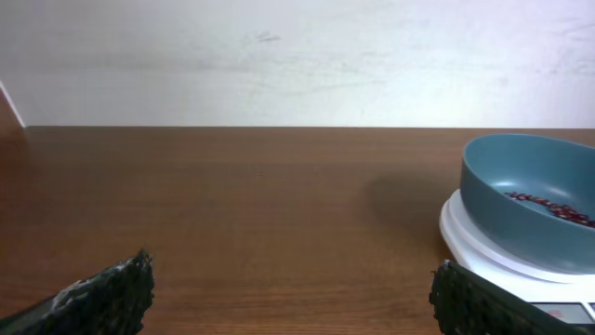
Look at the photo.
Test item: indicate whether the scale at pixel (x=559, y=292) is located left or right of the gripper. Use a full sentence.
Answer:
Relative to the gripper, the scale at pixel (x=559, y=292) is on the right.
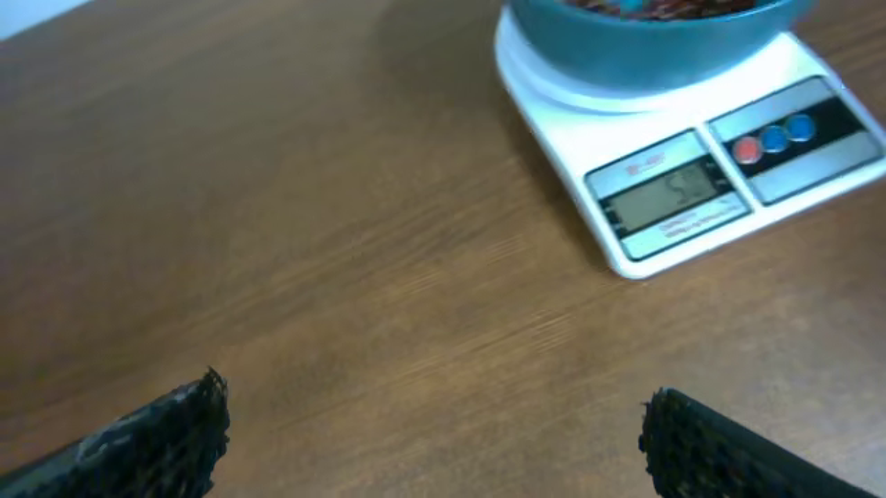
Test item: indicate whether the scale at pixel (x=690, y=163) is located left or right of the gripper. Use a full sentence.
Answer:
Relative to the gripper, the scale at pixel (x=690, y=163) is on the right.
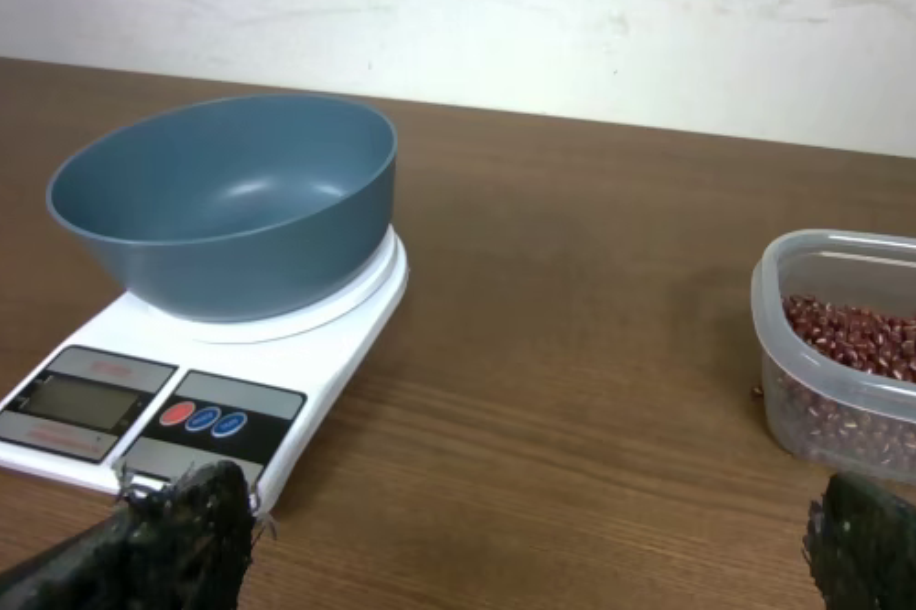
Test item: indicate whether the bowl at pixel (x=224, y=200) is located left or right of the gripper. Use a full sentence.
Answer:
Relative to the gripper, the bowl at pixel (x=224, y=200) is on the left.
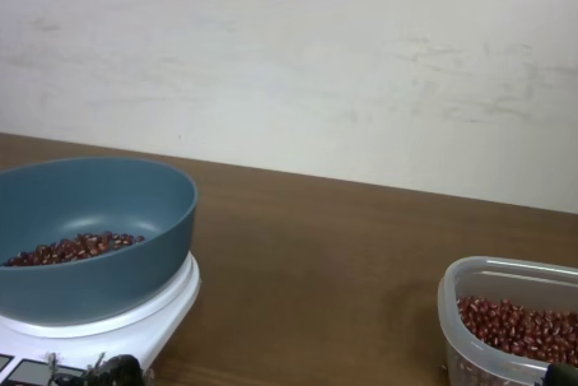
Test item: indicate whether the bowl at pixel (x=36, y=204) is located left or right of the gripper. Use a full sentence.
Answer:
Relative to the gripper, the bowl at pixel (x=36, y=204) is on the left.
